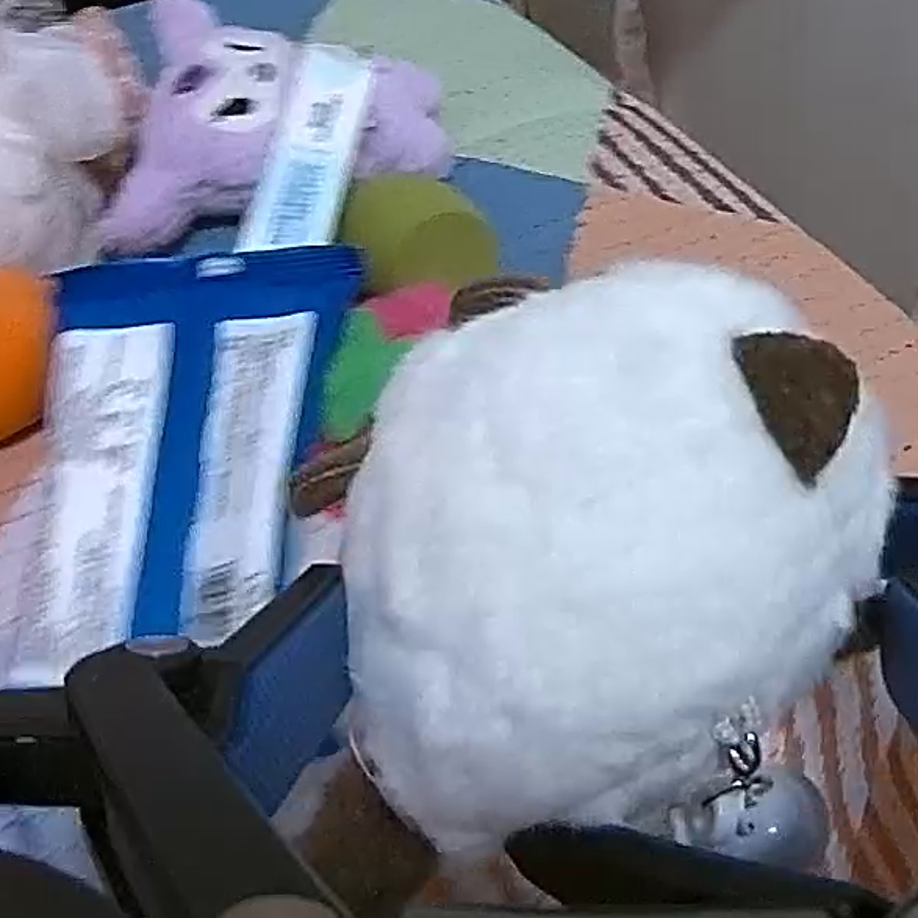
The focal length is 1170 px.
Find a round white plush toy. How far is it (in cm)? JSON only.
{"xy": [599, 540], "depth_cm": 13.1}
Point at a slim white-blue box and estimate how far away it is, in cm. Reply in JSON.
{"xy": [302, 149], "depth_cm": 30.2}
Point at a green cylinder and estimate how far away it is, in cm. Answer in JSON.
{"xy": [419, 227], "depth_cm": 30.7}
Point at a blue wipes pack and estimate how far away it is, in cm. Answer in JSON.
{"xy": [193, 430], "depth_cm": 24.7}
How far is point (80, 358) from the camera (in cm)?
25.9
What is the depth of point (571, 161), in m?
0.398
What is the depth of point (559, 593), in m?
0.129
